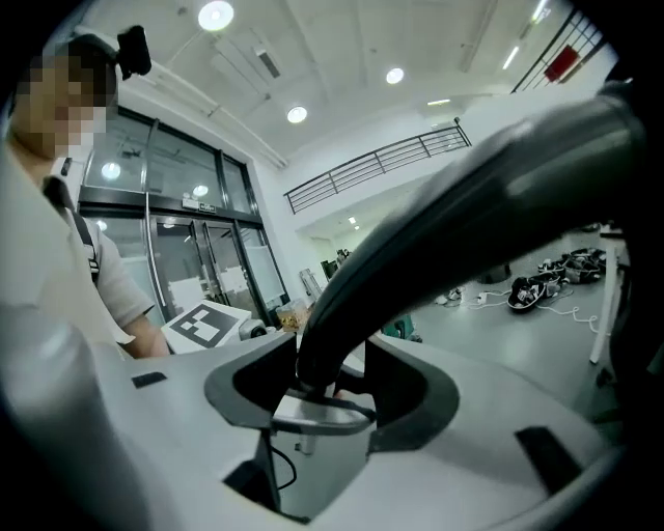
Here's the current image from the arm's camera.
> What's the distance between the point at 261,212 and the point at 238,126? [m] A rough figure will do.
Approximately 2.3 metres.
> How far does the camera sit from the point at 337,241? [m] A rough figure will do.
The depth is 9.0 metres.
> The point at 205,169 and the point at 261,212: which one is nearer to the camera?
The point at 205,169, I think.
